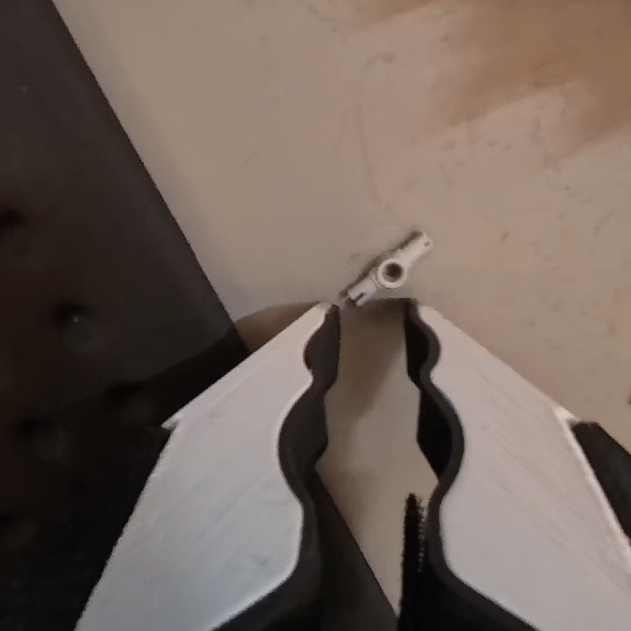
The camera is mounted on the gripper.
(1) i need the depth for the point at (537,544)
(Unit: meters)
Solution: Looking through the camera, the point at (537,544) is about 0.07 m away.
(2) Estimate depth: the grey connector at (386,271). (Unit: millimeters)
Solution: The range from the camera to the grey connector at (386,271) is 149 mm.
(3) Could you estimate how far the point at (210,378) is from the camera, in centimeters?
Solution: Looking through the camera, the point at (210,378) is about 15 cm away.
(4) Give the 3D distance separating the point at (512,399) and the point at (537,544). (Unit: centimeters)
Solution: The point at (512,399) and the point at (537,544) sit about 3 cm from each other.
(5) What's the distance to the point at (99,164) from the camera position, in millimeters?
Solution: The distance between the lens and the point at (99,164) is 132 mm.
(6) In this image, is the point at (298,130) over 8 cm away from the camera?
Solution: yes
